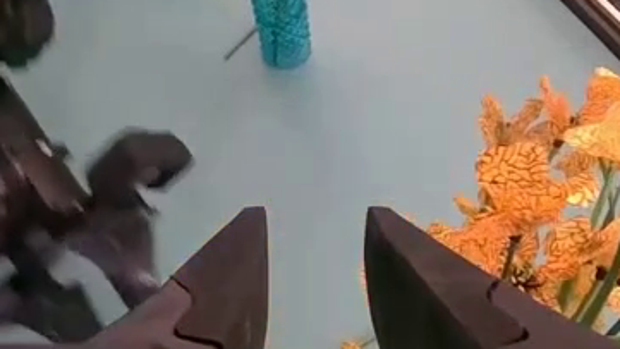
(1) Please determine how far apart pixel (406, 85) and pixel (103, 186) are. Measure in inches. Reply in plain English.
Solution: My estimate is 13.7 in.
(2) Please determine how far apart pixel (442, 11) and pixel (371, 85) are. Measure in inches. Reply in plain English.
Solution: My estimate is 5.0 in.
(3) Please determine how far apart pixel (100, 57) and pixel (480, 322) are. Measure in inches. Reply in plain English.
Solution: My estimate is 24.5 in.
